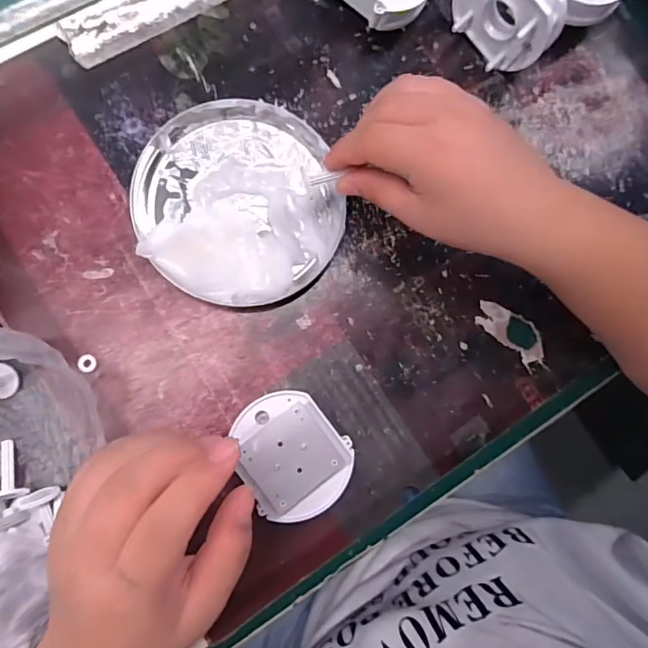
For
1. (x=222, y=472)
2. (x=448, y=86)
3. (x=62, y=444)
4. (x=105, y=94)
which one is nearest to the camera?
(x=222, y=472)

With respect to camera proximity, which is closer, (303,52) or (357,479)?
(357,479)

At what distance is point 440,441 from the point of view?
1.017 feet

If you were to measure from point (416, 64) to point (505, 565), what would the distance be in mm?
330

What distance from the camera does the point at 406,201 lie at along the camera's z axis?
263 millimetres

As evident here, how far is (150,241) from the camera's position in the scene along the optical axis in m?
0.288

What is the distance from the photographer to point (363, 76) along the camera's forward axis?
1.110 ft

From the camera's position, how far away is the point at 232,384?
30.2cm

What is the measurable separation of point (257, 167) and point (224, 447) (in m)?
0.203

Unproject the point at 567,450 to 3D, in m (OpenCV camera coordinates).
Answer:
(0.415, 0.216, 0.838)

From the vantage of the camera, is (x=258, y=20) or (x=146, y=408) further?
(x=258, y=20)

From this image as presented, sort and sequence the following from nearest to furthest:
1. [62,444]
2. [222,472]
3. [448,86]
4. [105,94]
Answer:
[222,472]
[448,86]
[62,444]
[105,94]

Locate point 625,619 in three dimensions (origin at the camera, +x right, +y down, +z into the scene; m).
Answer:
(0.137, 0.134, 0.222)

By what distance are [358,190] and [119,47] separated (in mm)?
189

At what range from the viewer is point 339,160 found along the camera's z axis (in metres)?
0.272

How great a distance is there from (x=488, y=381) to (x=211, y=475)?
207 mm

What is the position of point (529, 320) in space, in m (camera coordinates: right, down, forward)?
(0.136, -0.002, 0.328)

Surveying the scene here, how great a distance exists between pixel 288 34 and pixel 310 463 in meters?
0.281

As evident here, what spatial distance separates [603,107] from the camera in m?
0.357

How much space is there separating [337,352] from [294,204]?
99 millimetres

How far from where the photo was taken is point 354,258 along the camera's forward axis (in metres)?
0.322

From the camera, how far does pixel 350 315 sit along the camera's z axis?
0.316 m
